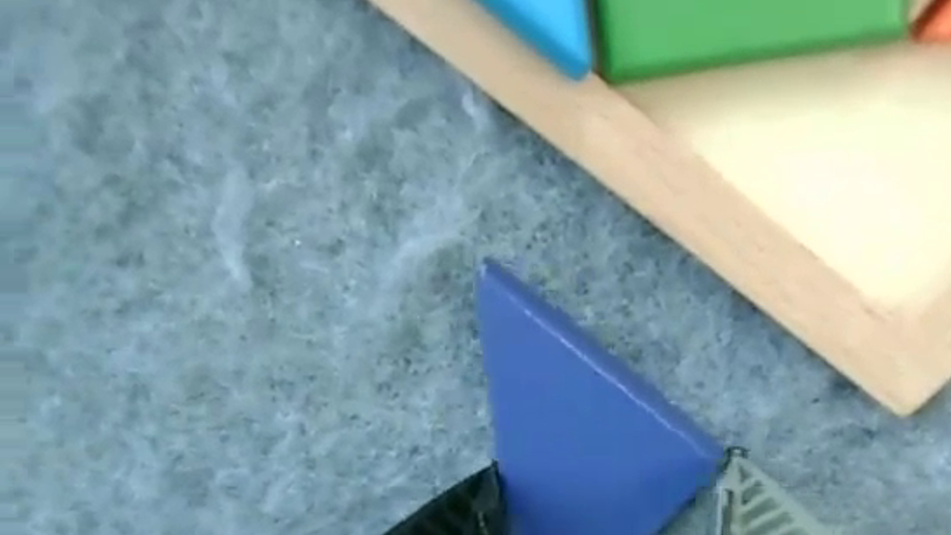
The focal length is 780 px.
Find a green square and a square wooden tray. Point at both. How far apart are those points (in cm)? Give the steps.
Green square: pixel (670, 14), depth ≈ 9.2 cm
Square wooden tray: pixel (894, 197), depth ≈ 10.5 cm
Gap in the image plane ≈ 3.7 cm
Depth gap = 10.5 − 9.2 = 1.3 cm
Distance = √(gap in the image plane² + depth gap²) = √(3.7² + 1.3²) = 3.9 cm
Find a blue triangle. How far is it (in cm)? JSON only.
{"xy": [600, 461], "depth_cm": 11.7}
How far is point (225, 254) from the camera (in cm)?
11.8
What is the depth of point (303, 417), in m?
0.13
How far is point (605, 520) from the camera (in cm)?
12.1
